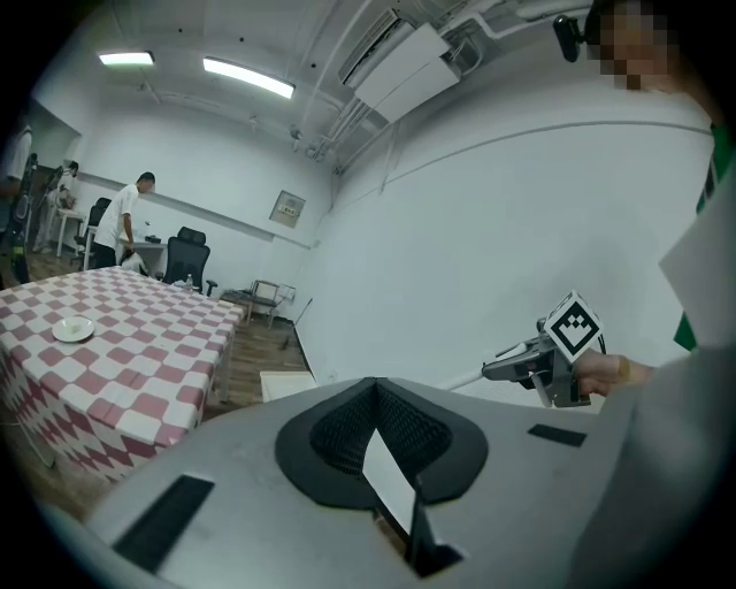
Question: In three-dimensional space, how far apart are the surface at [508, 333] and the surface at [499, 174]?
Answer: approximately 29.3 in

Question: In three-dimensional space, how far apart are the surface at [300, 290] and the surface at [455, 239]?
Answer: approximately 104.9 in

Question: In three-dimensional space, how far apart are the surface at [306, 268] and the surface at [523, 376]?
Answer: approximately 122.8 in

